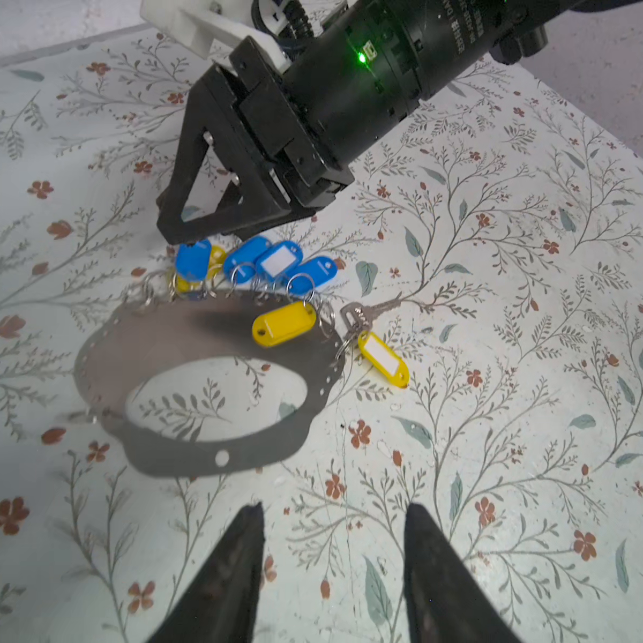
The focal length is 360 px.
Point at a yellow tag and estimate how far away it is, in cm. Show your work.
Pixel: (374, 349)
Opposite edges: (361, 335), (408, 382)
Span in pixels = √((408 − 361)² + (382 − 335)²) = 66 px
True span ≈ 4.8 cm
Distance from the camera = focal length × true span / span in pixels = 360 × 4.8 / 66 = 26.2 cm
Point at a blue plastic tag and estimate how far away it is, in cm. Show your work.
Pixel: (317, 271)
Opposite edges: (288, 288), (334, 261)
Span in pixels = √((334 − 288)² + (288 − 261)²) = 53 px
True span ≈ 4.3 cm
Distance from the camera = focal length × true span / span in pixels = 360 × 4.3 / 53 = 29.2 cm
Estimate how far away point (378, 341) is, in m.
0.267
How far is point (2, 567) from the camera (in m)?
0.180
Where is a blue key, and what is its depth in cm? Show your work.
Pixel: (282, 258)
Opposite edges: (260, 273), (298, 246)
Span in pixels = √((298 − 260)² + (273 − 246)²) = 47 px
True span ≈ 3.8 cm
Distance from the camera = focal length × true span / span in pixels = 360 × 3.8 / 47 = 29.1 cm
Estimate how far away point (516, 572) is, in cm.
22.9
